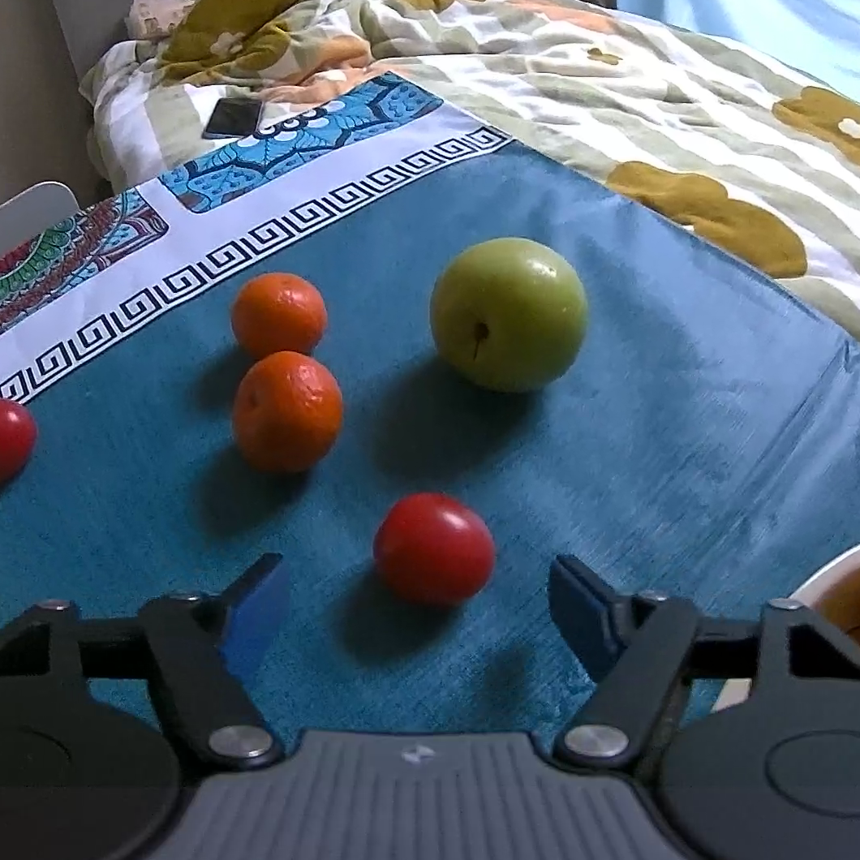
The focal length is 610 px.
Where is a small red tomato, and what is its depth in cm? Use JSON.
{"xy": [432, 548], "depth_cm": 16.0}
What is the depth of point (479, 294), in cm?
19.2
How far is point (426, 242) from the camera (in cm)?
27.5
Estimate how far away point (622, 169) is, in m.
0.658
